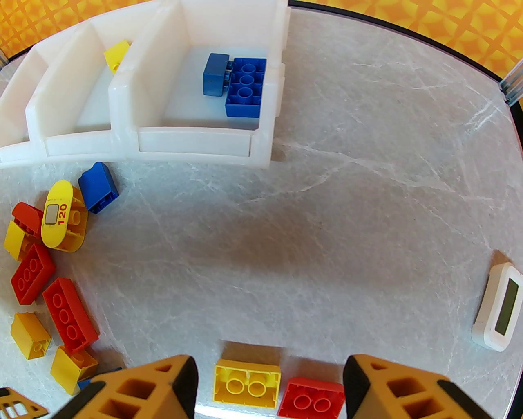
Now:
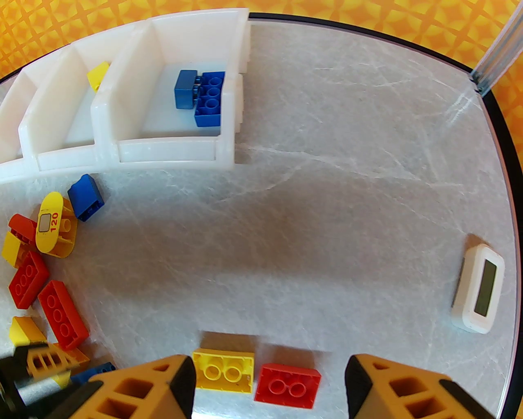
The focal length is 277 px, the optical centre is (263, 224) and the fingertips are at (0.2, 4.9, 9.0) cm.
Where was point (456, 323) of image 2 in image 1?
[476, 340]
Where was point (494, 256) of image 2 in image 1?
[517, 275]
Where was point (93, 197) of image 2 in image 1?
[107, 188]
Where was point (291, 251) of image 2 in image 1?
[325, 260]
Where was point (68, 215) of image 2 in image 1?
[78, 206]
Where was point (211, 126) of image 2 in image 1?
[243, 117]
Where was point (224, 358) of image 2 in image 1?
[249, 372]
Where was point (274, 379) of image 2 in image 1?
[300, 394]
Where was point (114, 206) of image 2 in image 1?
[130, 198]
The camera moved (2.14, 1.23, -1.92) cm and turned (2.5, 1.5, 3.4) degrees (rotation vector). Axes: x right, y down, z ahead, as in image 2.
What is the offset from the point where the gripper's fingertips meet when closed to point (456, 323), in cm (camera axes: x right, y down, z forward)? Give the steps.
Match in image 1: (476, 340)
Lens distortion: too large to triangulate
Estimated depth ≈ 20.8 cm
Right of the camera ≈ 19.4 cm
Down from the camera ≈ 10.0 cm
From the fingertips = (right, down, depth) - fingertips = (19.4, 10.0, 20.8) - (0.2, 4.9, 9.0) = (19.2, 5.1, 11.8) cm
Would the fingertips close on that exact spot? no
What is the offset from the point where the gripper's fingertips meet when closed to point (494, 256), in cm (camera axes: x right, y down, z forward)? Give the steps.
Match in image 1: (517, 275)
Lens distortion: too large to triangulate
Estimated depth ≈ 20.6 cm
Right of the camera ≈ 24.4 cm
Down from the camera ≈ 3.4 cm
From the fingertips = (right, down, depth) - fingertips = (24.4, 3.4, 20.6) - (0.2, 4.9, 9.0) = (24.2, -1.5, 11.6) cm
Would the fingertips close on that exact spot? no
